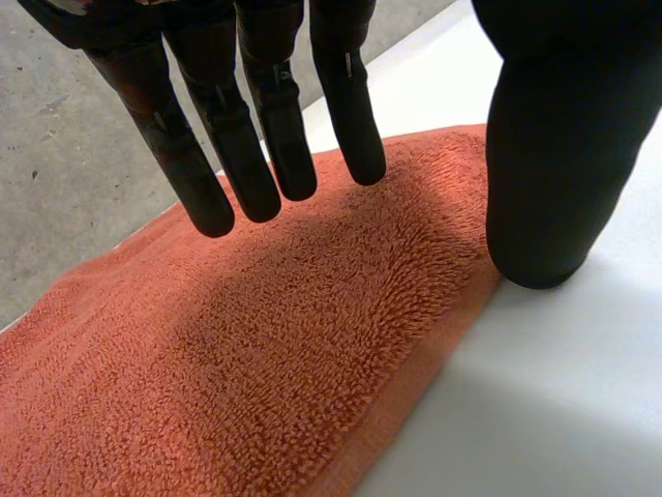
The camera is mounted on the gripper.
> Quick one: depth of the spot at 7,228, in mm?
around 386 millimeters
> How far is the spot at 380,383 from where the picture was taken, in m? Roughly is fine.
around 0.09 meters
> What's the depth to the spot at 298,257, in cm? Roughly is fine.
around 16 centimeters
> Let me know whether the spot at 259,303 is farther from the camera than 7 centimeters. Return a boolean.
true
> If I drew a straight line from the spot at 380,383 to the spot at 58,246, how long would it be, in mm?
around 433 millimeters
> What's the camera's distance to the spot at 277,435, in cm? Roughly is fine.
around 9 centimeters
